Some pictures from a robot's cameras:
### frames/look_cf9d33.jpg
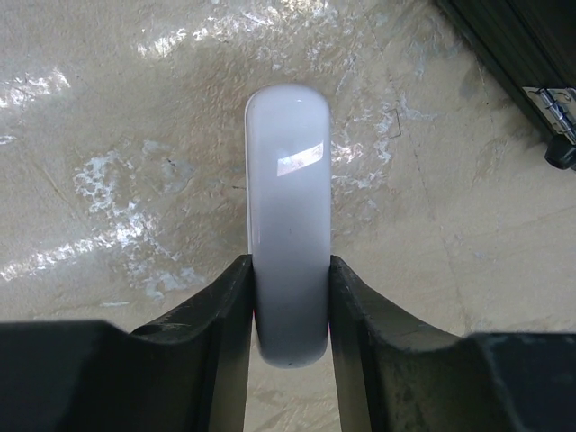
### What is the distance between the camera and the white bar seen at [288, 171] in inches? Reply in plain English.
Looks like 4.6 inches.

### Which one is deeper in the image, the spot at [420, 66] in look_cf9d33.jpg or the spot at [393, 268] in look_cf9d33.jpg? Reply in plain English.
The spot at [393, 268] in look_cf9d33.jpg, by depth.

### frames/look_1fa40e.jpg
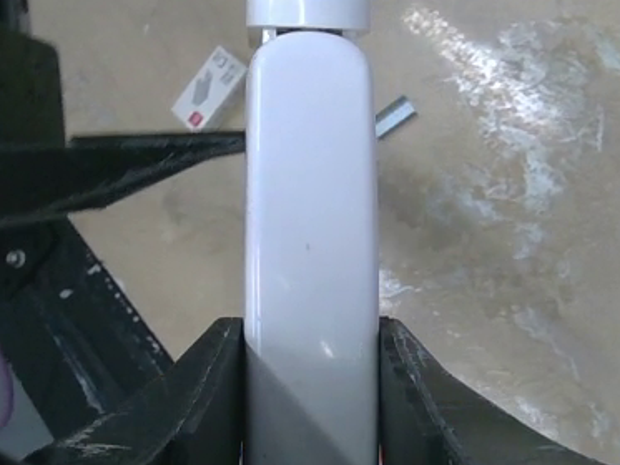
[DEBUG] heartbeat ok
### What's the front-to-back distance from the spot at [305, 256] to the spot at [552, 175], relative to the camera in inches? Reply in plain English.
Depth difference is 8.4 inches.

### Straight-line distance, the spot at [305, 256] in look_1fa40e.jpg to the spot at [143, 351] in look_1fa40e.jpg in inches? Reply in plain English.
Around 13.5 inches.

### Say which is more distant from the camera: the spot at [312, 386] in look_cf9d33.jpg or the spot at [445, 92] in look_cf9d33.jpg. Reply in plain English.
The spot at [312, 386] in look_cf9d33.jpg is more distant.

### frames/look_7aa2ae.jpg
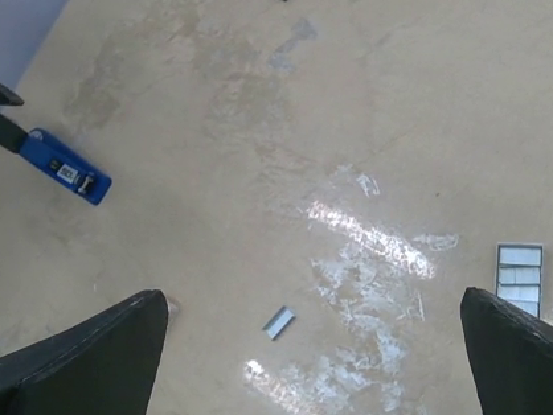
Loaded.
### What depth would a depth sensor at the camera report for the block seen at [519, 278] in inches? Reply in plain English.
Looks like 13.3 inches.

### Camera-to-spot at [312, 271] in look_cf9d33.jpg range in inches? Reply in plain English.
Maybe 4.8 inches.

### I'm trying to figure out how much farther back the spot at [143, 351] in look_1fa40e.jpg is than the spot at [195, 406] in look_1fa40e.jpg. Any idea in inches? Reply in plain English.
Around 13.9 inches, I think.

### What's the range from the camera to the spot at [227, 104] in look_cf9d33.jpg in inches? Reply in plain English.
Somewhere near 5.8 inches.

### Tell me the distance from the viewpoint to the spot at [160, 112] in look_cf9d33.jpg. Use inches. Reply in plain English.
The camera is 5.6 inches from the spot at [160, 112] in look_cf9d33.jpg.

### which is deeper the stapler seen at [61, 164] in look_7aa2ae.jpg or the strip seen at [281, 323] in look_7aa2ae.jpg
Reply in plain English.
The stapler is the more distant one.

